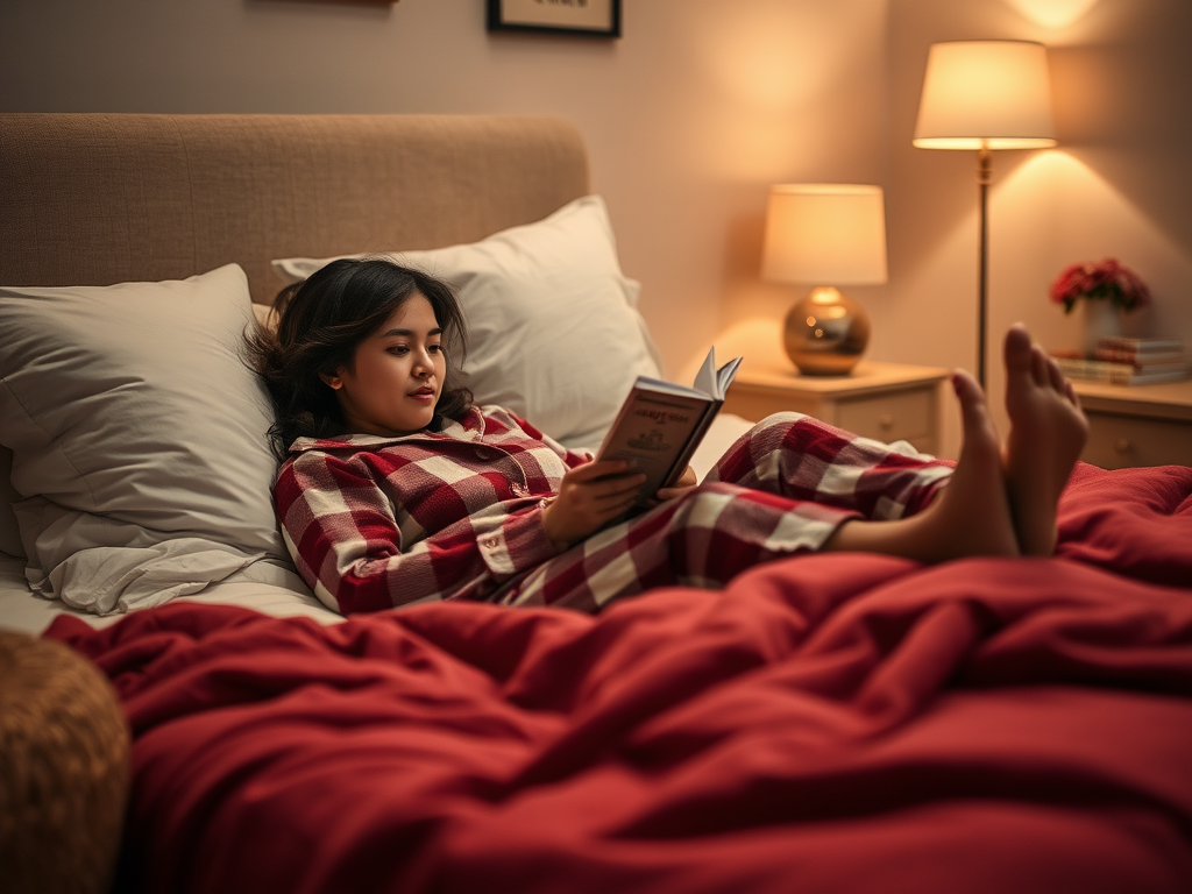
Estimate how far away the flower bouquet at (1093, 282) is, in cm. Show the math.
Endpoints: (1049, 291), (1148, 288)
Physical size ≈ 24.0 cm
Size in pixels = √((1148 − 1049)² + (291 − 288)²) = 99 px
Focal length ≈ 1230 px
Distance = focal length × physical size / size in pixels = 1230 × 24.0 / 99 = 298.2 cm
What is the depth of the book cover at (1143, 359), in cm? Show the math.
Endpoints: (1094, 357), (1191, 360)
Physical size ≈ 22.9 cm
Size in pixels = √((1191 − 1094)² + (360 − 357)²) = 97 px
Distance = focal length × physical size / size in pixels = 1230 × 22.9 / 97 = 290.4 cm
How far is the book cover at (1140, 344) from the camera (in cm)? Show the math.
Endpoints: (1096, 344), (1185, 347)
Physical size ≈ 20.8 cm
Size in pixels = √((1185 − 1096)² + (347 − 344)²) = 89 px
Distance = focal length × physical size / size in pixels = 1230 × 20.8 / 89 = 287.5 cm
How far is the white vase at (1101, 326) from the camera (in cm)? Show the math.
Endpoints: (1092, 299), (1092, 354)
Physical size ≈ 13.4 cm
Size in pixels = 354 − 299 = 55 px
Distance = focal length × physical size / size in pixels = 1230 × 13.4 / 55 = 299.7 cm
